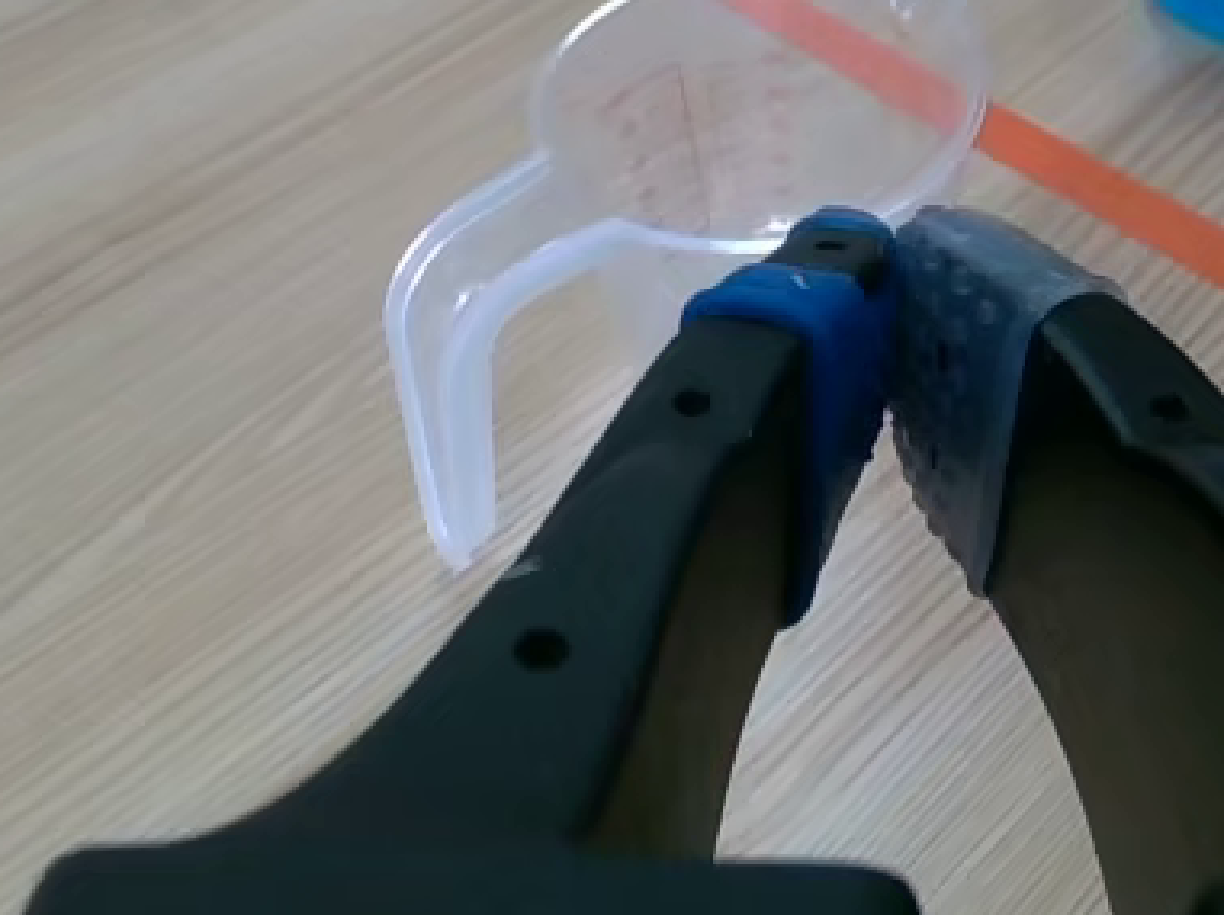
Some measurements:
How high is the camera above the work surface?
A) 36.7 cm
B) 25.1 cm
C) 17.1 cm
B
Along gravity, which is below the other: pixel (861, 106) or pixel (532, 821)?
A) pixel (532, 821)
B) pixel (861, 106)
B
